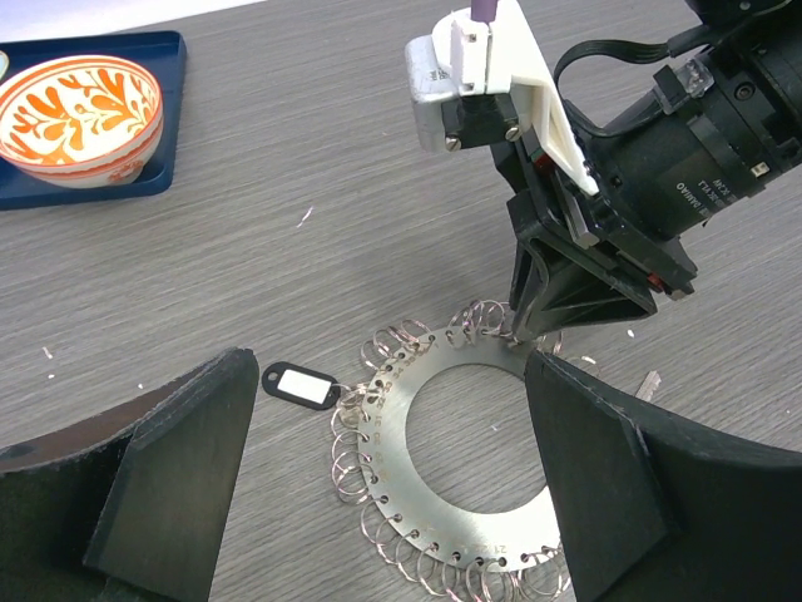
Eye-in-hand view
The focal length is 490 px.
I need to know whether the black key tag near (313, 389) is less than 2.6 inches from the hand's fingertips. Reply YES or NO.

NO

